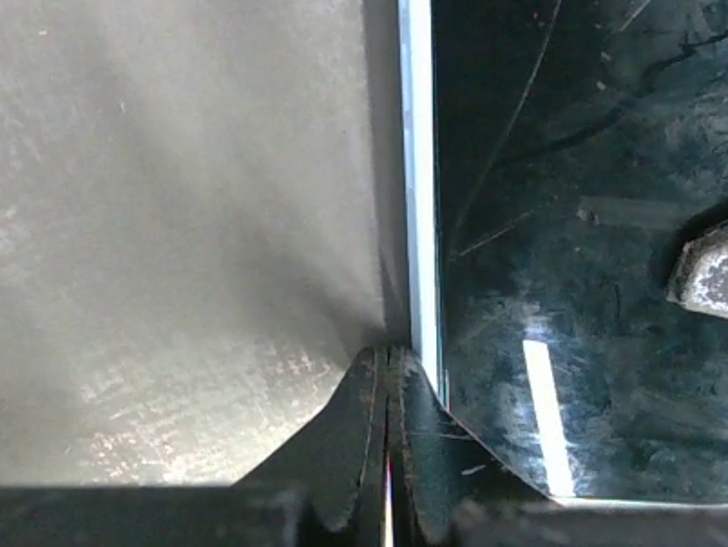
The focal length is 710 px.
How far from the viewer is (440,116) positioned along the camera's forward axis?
0.393 feet

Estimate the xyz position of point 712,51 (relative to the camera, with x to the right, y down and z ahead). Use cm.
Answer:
(5.7, -3.6, 11.3)

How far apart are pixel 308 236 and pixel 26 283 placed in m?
0.048

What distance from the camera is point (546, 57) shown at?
11.4cm

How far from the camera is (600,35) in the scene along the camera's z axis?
0.112 metres

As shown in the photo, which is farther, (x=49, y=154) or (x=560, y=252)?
(x=560, y=252)

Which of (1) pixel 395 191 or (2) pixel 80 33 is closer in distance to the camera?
(2) pixel 80 33

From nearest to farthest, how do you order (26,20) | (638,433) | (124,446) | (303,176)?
(26,20) < (303,176) < (124,446) < (638,433)

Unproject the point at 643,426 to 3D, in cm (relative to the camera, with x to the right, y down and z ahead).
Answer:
(6.6, 3.6, 16.4)

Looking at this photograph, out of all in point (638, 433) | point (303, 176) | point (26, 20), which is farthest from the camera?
point (638, 433)

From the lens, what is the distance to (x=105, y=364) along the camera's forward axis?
13.2cm

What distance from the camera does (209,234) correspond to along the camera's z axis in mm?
124

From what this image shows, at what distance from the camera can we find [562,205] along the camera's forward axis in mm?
130

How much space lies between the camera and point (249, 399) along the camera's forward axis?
0.147 m

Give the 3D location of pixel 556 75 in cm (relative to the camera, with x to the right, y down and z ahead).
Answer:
(3.2, -3.3, 11.6)

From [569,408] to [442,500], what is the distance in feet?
0.318

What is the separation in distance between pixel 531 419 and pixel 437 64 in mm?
88

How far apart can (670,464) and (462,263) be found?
8.1 cm

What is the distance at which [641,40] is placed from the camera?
11.2 centimetres

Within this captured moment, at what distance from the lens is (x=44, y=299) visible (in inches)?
4.80

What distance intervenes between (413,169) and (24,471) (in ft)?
0.317

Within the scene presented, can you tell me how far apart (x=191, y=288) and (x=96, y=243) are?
1.8cm

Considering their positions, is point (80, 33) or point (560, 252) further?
point (560, 252)
